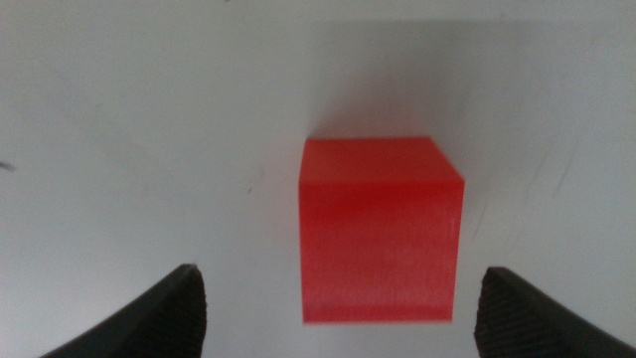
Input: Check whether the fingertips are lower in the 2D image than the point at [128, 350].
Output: no
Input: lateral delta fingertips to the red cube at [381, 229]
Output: right: 0.5 inches
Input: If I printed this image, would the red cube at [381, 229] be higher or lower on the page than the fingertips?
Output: higher
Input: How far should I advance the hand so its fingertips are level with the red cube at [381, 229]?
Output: 0.6 inches
